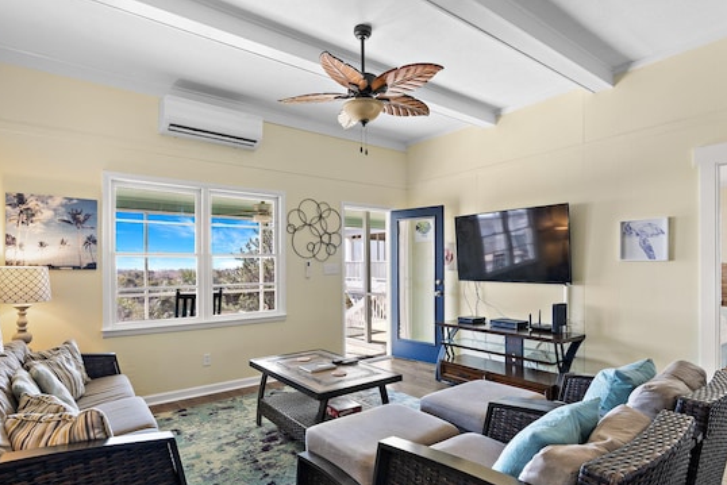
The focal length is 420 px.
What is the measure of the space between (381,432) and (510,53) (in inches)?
120

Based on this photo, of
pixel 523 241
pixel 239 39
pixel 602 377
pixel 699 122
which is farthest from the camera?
pixel 523 241

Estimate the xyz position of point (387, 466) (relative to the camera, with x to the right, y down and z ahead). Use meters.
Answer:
(0.09, 0.88, 1.65)

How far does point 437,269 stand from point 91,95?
4042 millimetres

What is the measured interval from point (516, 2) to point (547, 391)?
2984 mm

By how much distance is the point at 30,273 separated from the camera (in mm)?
2923

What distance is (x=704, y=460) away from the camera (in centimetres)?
153

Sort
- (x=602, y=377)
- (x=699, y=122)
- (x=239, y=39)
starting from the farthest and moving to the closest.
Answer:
(x=699, y=122) → (x=239, y=39) → (x=602, y=377)

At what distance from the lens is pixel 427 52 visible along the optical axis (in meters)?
3.41

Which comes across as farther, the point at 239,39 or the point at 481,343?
the point at 481,343

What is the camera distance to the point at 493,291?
4.81 metres

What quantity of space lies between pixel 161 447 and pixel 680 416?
184 centimetres

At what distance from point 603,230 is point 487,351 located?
5.24 ft

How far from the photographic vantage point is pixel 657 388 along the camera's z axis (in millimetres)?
1600

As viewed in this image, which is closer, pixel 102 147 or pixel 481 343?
pixel 102 147

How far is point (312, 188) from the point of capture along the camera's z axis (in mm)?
4950

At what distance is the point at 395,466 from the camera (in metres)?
1.62

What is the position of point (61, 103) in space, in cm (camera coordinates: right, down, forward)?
(-250, -115, 345)

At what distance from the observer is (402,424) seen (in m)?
2.17

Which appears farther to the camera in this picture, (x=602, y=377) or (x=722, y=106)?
(x=722, y=106)

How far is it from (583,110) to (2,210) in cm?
506

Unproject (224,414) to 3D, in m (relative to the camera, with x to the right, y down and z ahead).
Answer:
(-1.17, 1.45, 3.49)

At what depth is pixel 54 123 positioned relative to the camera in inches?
135
